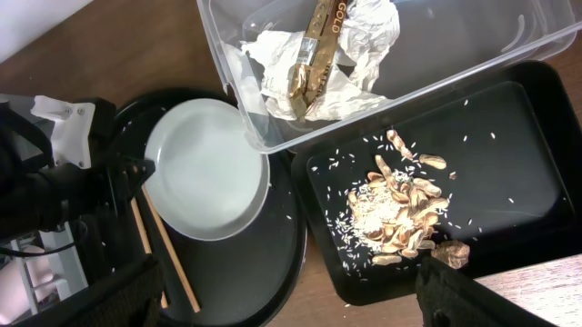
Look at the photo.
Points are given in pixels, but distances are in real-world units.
Between pixel x=255, y=312 and pixel x=64, y=29, the distance is 53.2 cm.
The distance between the lens and pixel x=488, y=250 is 31.8 cm.
Comparing how far pixel x=24, y=226 and pixel x=255, y=312 are from the camera, the farther is pixel x=255, y=312.
Measured from the camera, pixel x=141, y=31 sits behind pixel x=342, y=276 by 7.9 cm.
Comparing how far pixel x=64, y=29 and pixel x=77, y=304 are from the camera, the nearer is pixel x=77, y=304.
